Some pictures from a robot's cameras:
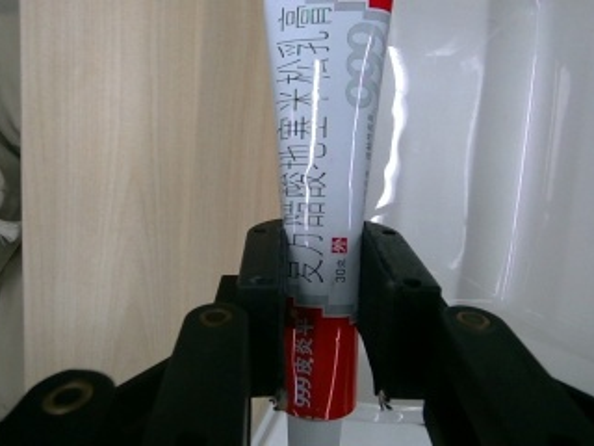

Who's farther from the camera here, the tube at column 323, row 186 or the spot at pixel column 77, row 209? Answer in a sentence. The spot at pixel column 77, row 209 lies farther out.
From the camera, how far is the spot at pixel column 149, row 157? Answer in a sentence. It's 10.0 inches away.
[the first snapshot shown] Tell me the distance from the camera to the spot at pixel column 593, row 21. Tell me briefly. Depth: 11.3 inches.
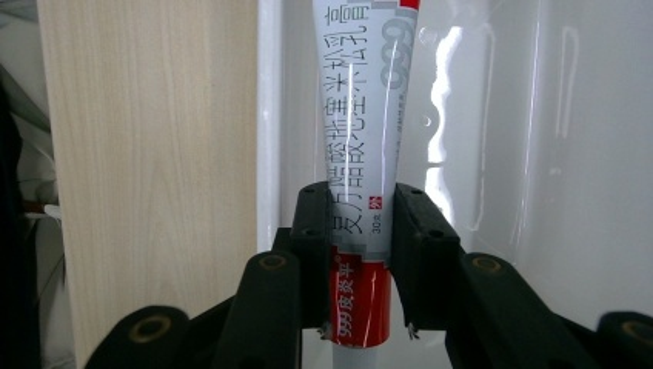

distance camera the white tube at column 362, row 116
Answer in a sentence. It's about 3.3 inches away.
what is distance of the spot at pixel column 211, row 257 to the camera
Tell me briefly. Roughly 9.4 inches from the viewpoint.
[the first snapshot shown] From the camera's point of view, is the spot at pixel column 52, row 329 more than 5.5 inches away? Yes
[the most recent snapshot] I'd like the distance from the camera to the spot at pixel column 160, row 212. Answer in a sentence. The camera is 9.2 inches from the spot at pixel column 160, row 212.
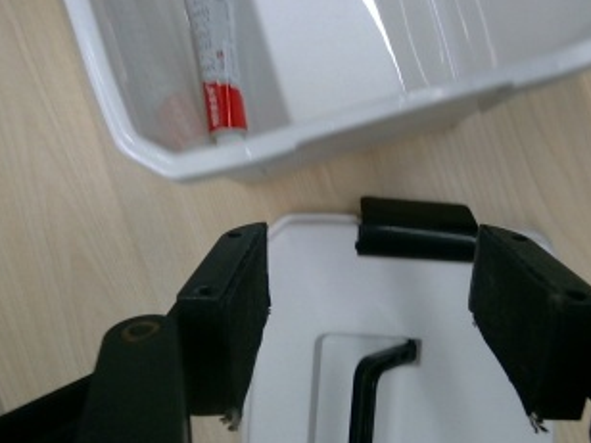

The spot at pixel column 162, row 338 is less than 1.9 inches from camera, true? No
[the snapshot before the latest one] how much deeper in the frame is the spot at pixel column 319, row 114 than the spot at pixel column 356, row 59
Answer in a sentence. Depth difference is 6.1 inches.
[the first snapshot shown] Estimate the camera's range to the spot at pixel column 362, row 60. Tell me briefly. Looks like 3.2 inches.
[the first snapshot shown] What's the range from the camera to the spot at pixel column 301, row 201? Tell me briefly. Maybe 3.4 inches.
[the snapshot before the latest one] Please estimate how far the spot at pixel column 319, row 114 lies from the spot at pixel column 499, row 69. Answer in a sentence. The distance is about 5.1 inches.
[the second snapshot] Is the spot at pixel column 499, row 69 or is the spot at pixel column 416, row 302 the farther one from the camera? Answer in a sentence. The spot at pixel column 499, row 69 is more distant.
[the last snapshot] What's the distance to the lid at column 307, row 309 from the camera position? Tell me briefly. 10.1 inches or so.
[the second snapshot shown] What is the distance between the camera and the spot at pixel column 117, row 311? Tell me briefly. Around 9.5 inches.
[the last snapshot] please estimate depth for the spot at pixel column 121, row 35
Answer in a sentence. The depth is 10.3 inches.
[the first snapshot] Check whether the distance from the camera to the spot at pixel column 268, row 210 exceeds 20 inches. No
